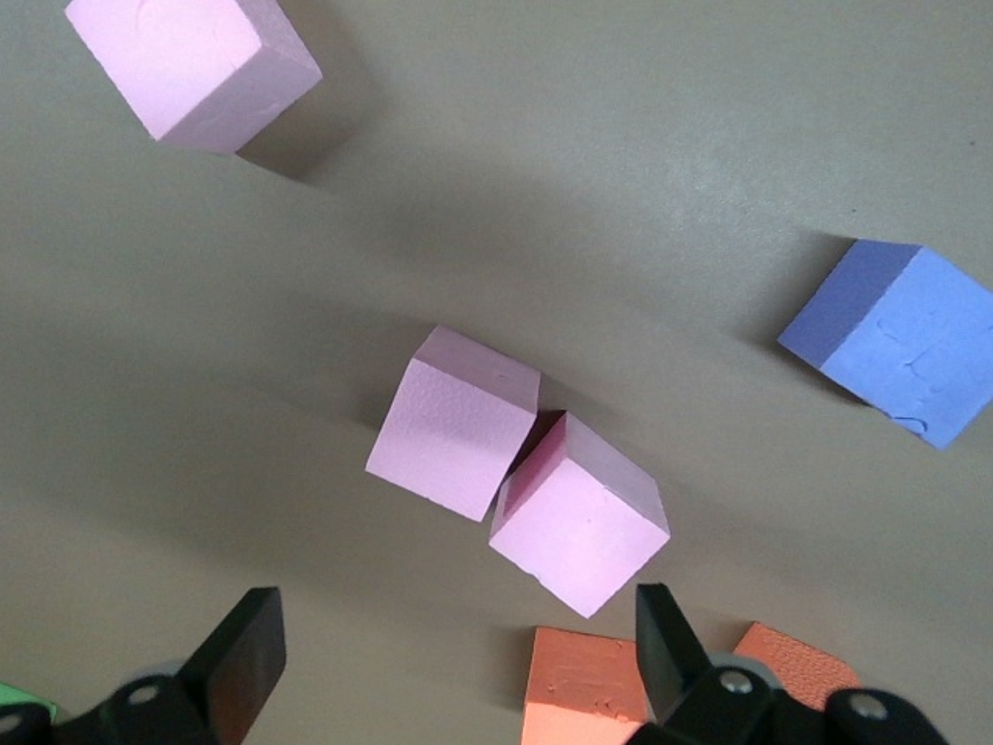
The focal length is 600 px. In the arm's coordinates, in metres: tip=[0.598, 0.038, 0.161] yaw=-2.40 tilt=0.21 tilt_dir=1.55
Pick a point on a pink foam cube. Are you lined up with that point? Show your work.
Pink foam cube: at (581, 520)
Where the gripper would land: (507, 449)
Error right in the image ≈ 0.033 m
Error up in the image ≈ -0.035 m
Image right, in the arm's axes = (cos(yaw), sin(yaw)) = (cos(-2.40), sin(-2.40)) = (-0.737, -0.675)
Image up, in the arm's axes = (-sin(yaw), cos(yaw)) = (0.675, -0.737)
Move = error right × image right + error up × image up = 0.033 × (-0.737, -0.675) + (-0.035) × (0.675, -0.737) = (-0.048, 0.004) m
New position = tip + move = (0.598, 0.038) + (-0.048, 0.004) = (0.550, 0.042) m
Distance to move = √((-0.048)² + 0.004²) = 0.048 m
Lined up (within 0.02 m)? 0.048 ≥ 0.02, so no
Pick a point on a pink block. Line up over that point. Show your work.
Pink block: at (205, 70)
Where the gripper would land: (507, 449)
Error right in the image ≈ -0.119 m
Error up in the image ≈ 0.155 m
Image right, in the arm's axes = (cos(yaw), sin(yaw)) = (cos(-2.40), sin(-2.40)) = (-0.737, -0.675)
Image up, in the arm's axes = (-sin(yaw), cos(yaw)) = (0.675, -0.737)
Move = error right × image right + error up × image up = -0.119 × (-0.737, -0.675) + 0.155 × (0.675, -0.737) = (0.192, -0.034) m
New position = tip + move = (0.598, 0.038) + (0.192, -0.034) = (0.790, 0.004) m
Distance to move = √(0.192² + (-0.034)²) = 0.195 m
Already lined up (within 0.02 m)? 0.195 ≥ 0.02, so no
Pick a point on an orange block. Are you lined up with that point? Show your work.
Orange block: at (584, 683)
Where the gripper would land: (507, 449)
Error right in the image ≈ 0.038 m
Error up in the image ≈ -0.146 m
Image right, in the arm's axes = (cos(yaw), sin(yaw)) = (cos(-2.40), sin(-2.40)) = (-0.737, -0.675)
Image up, in the arm's axes = (-sin(yaw), cos(yaw)) = (0.675, -0.737)
Move = error right × image right + error up × image up = 0.038 × (-0.737, -0.675) + (-0.146) × (0.675, -0.737) = (-0.127, 0.082) m
New position = tip + move = (0.598, 0.038) + (-0.127, 0.082) = (0.471, 0.120) m
Distance to move = √((-0.127)² + 0.082²) = 0.151 m
Lined up (within 0.02 m)? 0.151 ≥ 0.02, so no
